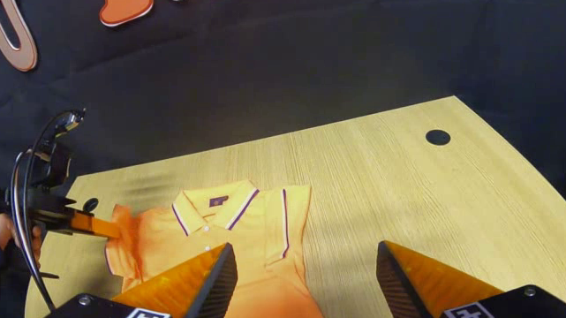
Estimate the camera's range to the surface at x=448, y=192. [mm]
407
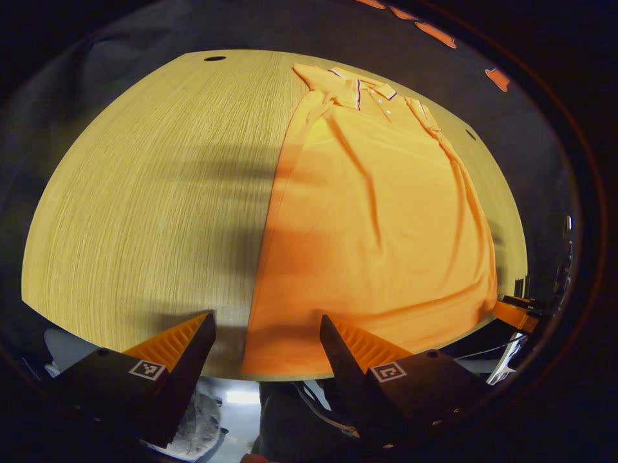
Estimate the camera's range to the surface at x=378, y=253. [mm]
163
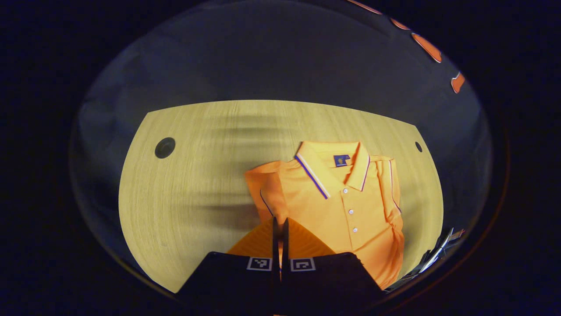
Estimate the camera's range to the surface at x=217, y=72. [mm]
216
